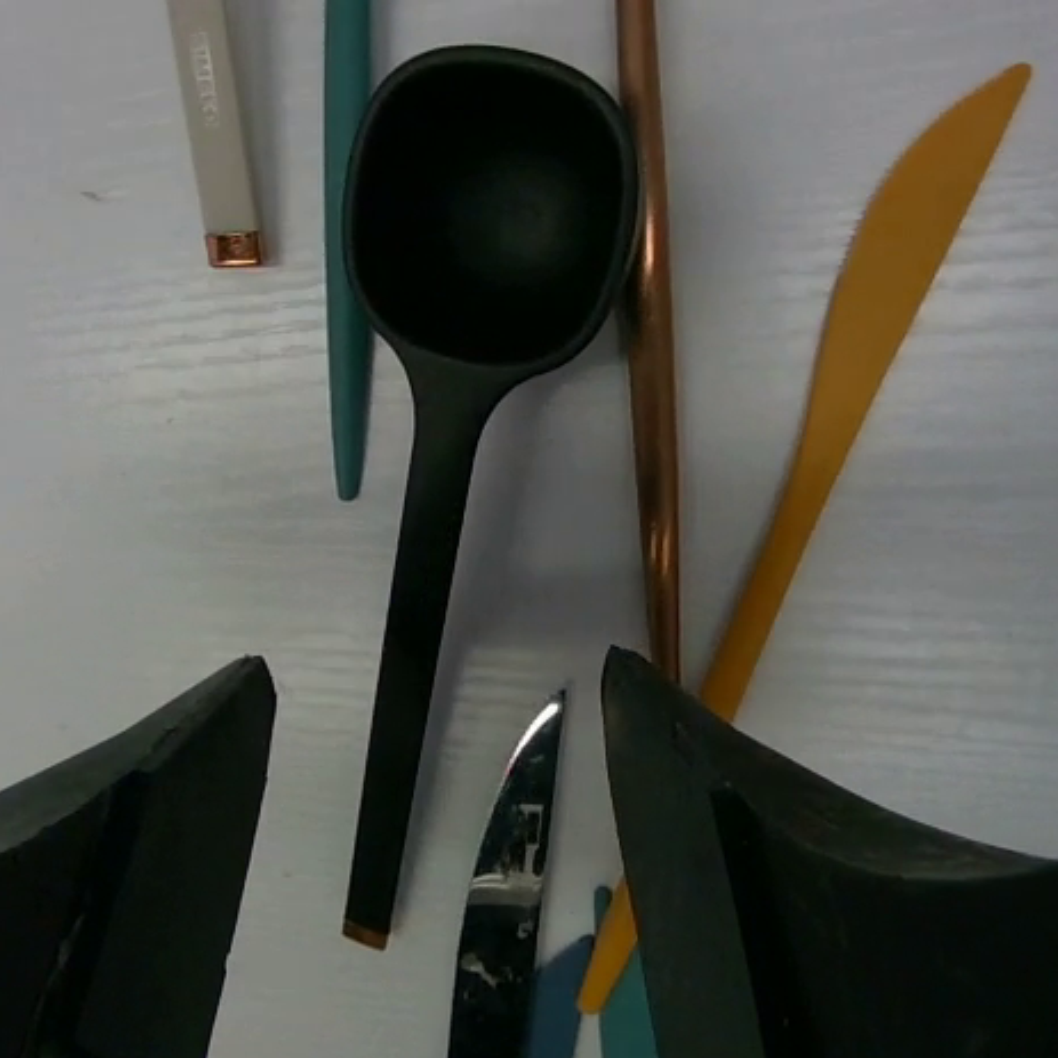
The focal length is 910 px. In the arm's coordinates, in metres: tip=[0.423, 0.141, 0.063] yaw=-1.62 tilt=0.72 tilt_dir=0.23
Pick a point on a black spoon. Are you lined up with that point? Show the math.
Black spoon: pixel (492, 177)
Spot straight below the gripper: (481, 621)
Gap right in the picture ≈ 0.007 m
Gap up in the picture ≈ 0.078 m
Picture right, in the arm's axes = (cos(yaw), sin(yaw)) = (cos(-1.62), sin(-1.62)) = (-0.049, -0.999)
Picture up, in the arm's axes = (-sin(yaw), cos(yaw)) = (0.999, -0.049)
Move = gap right × picture right + gap up × picture up = 0.007 × (-0.049, -0.999) + 0.078 × (0.999, -0.049) = (0.078, -0.011) m
Goal = tip + move = (0.423, 0.141) + (0.078, -0.011) = (0.501, 0.130) m
Length of the move = √(0.078² + (-0.011)²) = 0.079 m
Lined up (within 0.02 m)? 0.079 ≥ 0.02, so no
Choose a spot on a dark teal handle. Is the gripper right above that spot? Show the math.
Dark teal handle: pixel (350, 35)
Spot straight below the gripper: (481, 621)
Gap right in the picture ≈ -0.019 m
Gap up in the picture ≈ 0.105 m
Picture right, in the arm's axes = (cos(yaw), sin(yaw)) = (cos(-1.62), sin(-1.62)) = (-0.049, -0.999)
Picture up, in the arm's axes = (-sin(yaw), cos(yaw)) = (0.999, -0.049)
Move = gap right × picture right + gap up × picture up = -0.019 × (-0.049, -0.999) + 0.105 × (0.999, -0.049) = (0.106, 0.014) m
Goal = tip + move = (0.423, 0.141) + (0.106, 0.014) = (0.529, 0.155) m
Length of the move = √(0.106² + 0.014²) = 0.107 m
Lined up (within 0.02 m)? 0.107 ≥ 0.02, so no
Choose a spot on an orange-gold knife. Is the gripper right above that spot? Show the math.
Orange-gold knife: pixel (917, 206)
Spot straight below the gripper: (481, 621)
Gap right in the picture ≈ 0.073 m
Gap up in the picture ≈ 0.074 m
Picture right, in the arm's axes = (cos(yaw), sin(yaw)) = (cos(-1.62), sin(-1.62)) = (-0.049, -0.999)
Picture up, in the arm's axes = (-sin(yaw), cos(yaw)) = (0.999, -0.049)
Move = gap right × picture right + gap up × picture up = 0.073 × (-0.049, -0.999) + 0.074 × (0.999, -0.049) = (0.070, -0.077) m
Goal = tip + move = (0.423, 0.141) + (0.070, -0.077) = (0.493, 0.064) m
Length of the move = √(0.070² + (-0.077)²) = 0.104 m
Lined up (within 0.02 m)? 0.104 ≥ 0.02, so no
